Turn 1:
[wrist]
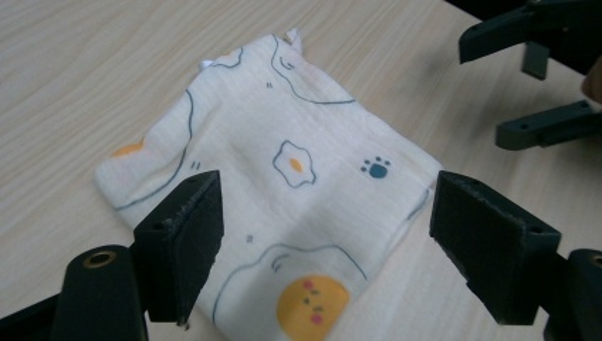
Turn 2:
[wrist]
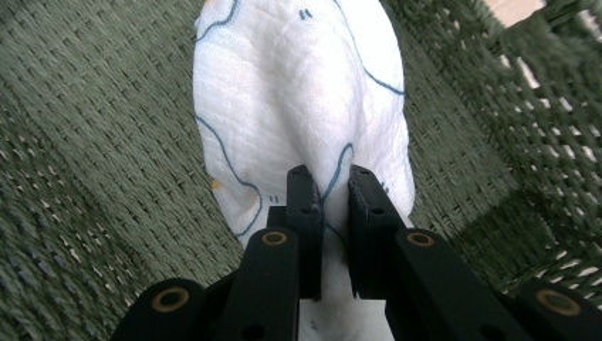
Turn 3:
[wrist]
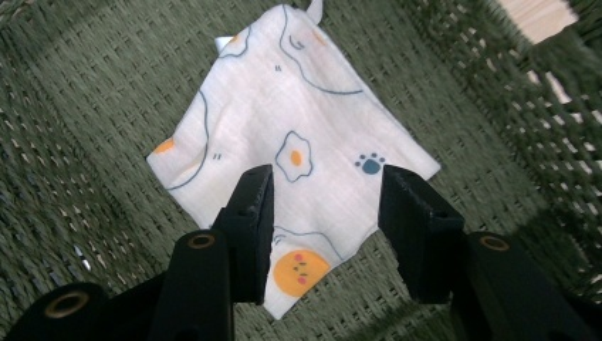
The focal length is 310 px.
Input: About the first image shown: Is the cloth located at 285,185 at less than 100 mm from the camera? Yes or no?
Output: No
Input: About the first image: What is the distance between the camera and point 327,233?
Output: 171 mm
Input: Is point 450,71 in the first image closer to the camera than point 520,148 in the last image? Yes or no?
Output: No
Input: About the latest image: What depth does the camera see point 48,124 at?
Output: 225 mm
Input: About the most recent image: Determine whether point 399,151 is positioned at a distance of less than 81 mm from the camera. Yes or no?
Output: No
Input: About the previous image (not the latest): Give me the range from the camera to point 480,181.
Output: 212 mm
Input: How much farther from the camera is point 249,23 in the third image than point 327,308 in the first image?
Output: 72 mm
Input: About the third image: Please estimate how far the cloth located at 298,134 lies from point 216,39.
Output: 86 mm
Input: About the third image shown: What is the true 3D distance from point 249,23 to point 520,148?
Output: 204 mm
